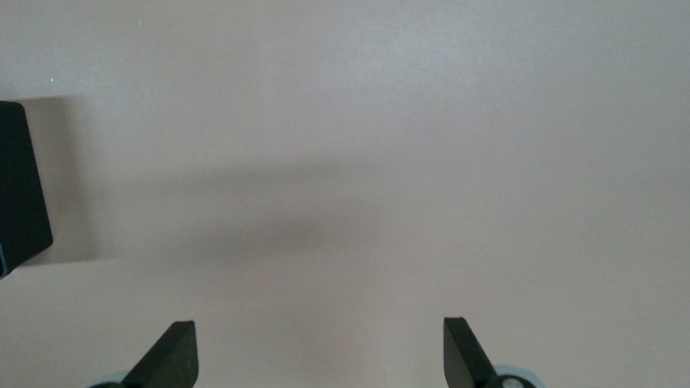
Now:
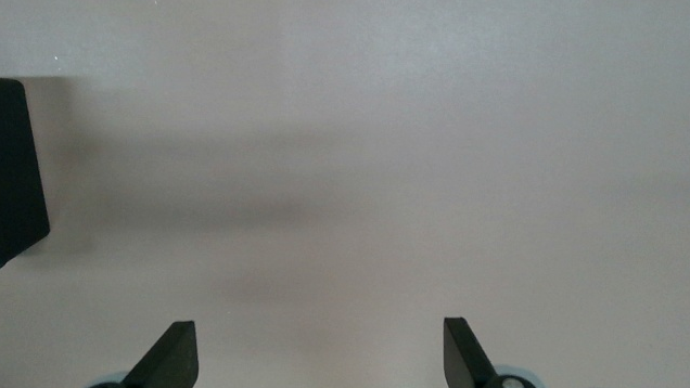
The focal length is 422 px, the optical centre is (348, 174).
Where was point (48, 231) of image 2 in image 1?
[51, 242]
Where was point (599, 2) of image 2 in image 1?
out of view
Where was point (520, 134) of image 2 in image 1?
[486, 121]
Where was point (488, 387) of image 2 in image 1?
on the gripper
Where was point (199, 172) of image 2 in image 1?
[188, 178]
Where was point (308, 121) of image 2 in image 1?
[287, 123]
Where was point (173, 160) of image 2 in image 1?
[164, 168]
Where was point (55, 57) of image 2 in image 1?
[51, 80]
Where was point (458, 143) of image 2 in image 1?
[428, 133]
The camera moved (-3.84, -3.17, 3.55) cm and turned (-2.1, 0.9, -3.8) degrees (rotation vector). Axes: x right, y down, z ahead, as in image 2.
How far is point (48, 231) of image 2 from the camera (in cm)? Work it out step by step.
Match in image 1: (51, 242)
Lens distortion: small
Corrected for the turn = (51, 242) rotated by (2.1, -0.9, 3.8) degrees = (39, 207)
Parallax in y = 207 - 231 = -24 px
Pixels from centre = 207 - 174 = 33 px
Depth = (focal length * move down - pixels from centre * move ahead) / parallax = (422 * (-3.17) - 33 * 3.55) / (-24) = (-1337.74 - 117.15) / (-24) = -1454.89 / (-24) = 60.6 cm
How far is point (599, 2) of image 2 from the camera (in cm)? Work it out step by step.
Match in image 1: out of view, so can't triangulate
Estimated depth: about 52.6 cm
